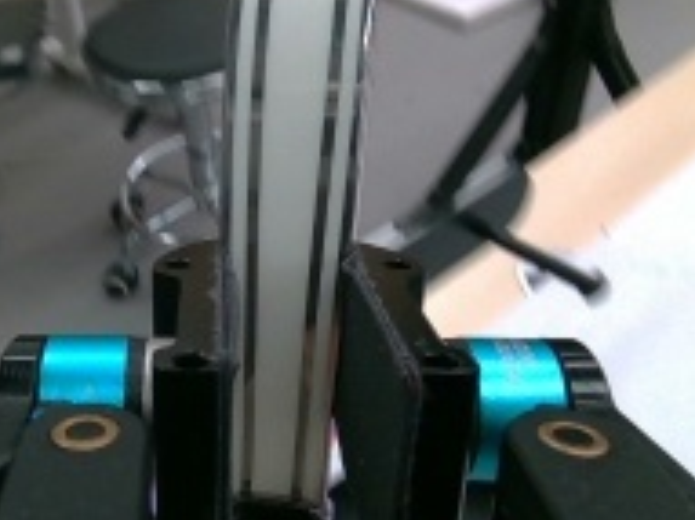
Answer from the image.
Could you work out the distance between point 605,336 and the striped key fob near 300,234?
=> I'd say 39.6 cm.
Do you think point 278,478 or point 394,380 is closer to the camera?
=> Point 394,380 is the nearer one.
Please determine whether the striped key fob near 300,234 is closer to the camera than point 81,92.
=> Yes.
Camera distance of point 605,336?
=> Around 46.7 cm.
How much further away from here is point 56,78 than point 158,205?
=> Estimated 53.8 cm.
